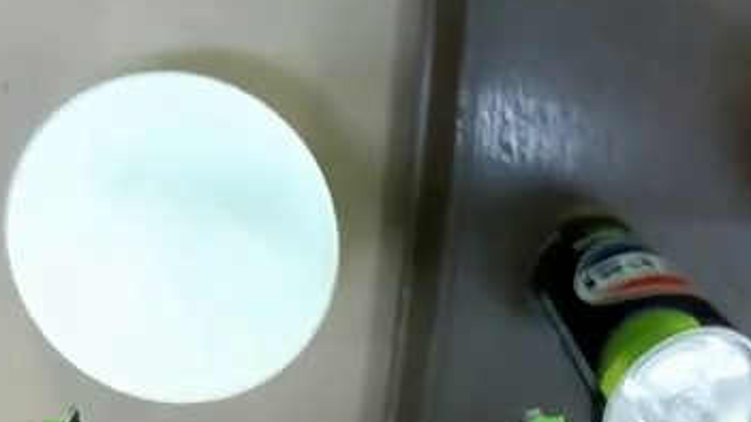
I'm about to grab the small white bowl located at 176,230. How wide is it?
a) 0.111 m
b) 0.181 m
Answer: a) 0.111 m
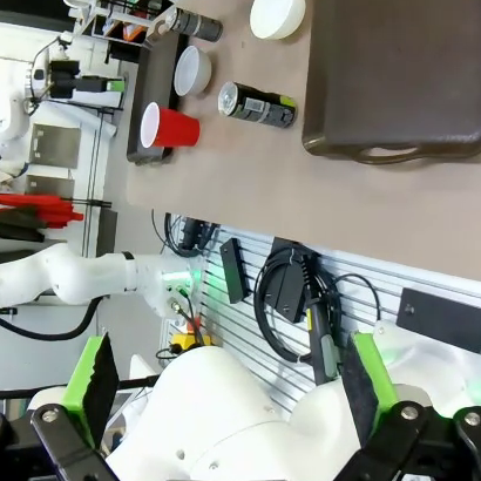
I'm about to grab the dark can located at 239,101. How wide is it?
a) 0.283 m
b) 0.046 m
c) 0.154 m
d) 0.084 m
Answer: b) 0.046 m
